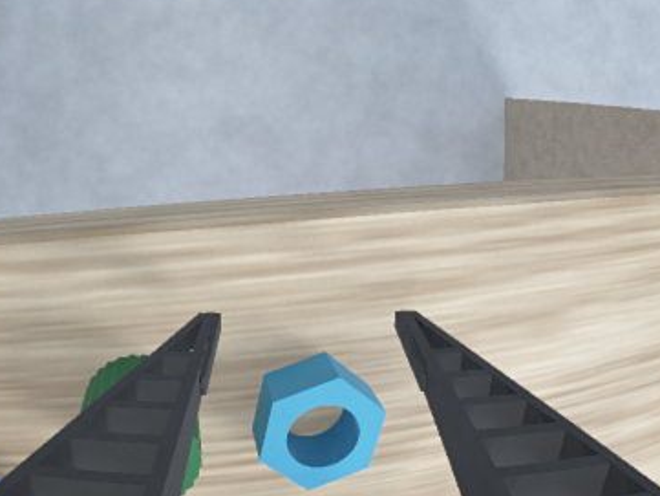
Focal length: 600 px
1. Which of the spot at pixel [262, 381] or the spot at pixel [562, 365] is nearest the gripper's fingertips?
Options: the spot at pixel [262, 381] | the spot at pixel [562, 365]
the spot at pixel [262, 381]
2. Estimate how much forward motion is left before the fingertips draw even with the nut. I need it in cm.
0.9 cm
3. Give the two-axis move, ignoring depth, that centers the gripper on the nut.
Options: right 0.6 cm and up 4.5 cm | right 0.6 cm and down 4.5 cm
right 0.6 cm and down 4.5 cm
